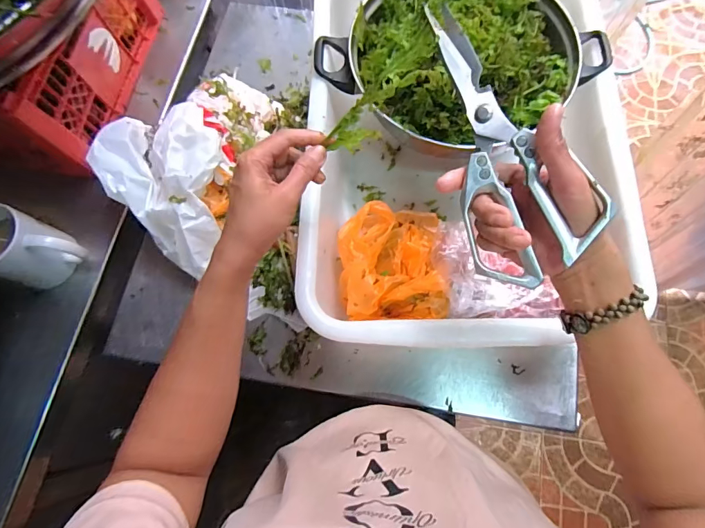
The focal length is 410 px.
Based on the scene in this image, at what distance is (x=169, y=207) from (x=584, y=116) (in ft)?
1.716

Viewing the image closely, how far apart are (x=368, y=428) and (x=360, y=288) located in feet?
0.480

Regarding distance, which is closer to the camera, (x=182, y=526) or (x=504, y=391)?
(x=182, y=526)

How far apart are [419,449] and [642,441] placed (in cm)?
17.8

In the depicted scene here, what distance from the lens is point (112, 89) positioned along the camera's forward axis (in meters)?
0.648

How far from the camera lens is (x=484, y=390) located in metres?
0.496

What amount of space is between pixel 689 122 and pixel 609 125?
10.1 centimetres

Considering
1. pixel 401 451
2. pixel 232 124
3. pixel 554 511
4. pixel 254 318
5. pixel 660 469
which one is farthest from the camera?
pixel 554 511

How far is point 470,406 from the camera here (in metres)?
0.494

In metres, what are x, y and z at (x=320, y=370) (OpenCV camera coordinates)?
(-0.037, 0.133, 0.522)

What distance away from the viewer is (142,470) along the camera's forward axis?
1.099 ft

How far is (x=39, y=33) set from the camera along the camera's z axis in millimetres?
472

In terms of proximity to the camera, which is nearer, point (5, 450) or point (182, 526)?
point (182, 526)

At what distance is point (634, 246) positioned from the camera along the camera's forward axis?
403 mm

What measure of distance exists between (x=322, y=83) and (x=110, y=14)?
356 mm

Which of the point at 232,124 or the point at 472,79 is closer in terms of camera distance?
the point at 472,79

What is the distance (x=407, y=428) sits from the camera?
16.02 inches

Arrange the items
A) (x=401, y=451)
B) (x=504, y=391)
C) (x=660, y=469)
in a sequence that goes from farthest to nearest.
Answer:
1. (x=504, y=391)
2. (x=401, y=451)
3. (x=660, y=469)

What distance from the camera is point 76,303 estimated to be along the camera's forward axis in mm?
565

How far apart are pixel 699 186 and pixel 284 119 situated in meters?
0.612

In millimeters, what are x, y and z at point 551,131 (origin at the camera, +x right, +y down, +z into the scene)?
(131, -87, 258)

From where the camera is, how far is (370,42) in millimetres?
508

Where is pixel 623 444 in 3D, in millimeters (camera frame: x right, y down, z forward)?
(208, 138, 296)
